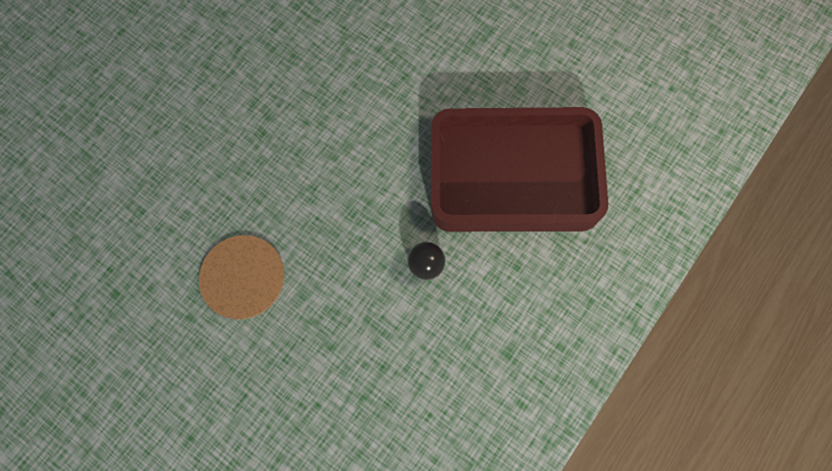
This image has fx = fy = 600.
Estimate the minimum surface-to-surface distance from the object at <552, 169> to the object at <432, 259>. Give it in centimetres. 2.2
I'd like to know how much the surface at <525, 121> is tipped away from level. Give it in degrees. 88
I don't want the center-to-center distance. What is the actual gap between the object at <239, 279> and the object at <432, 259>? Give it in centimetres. 13.5
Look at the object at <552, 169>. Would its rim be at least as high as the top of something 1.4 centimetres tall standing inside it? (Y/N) Y
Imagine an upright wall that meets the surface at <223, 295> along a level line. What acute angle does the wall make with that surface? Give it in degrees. 90
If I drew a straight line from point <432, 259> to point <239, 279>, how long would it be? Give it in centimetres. 21.0
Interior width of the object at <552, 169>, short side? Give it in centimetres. 11.2
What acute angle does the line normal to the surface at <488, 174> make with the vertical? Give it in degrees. 0
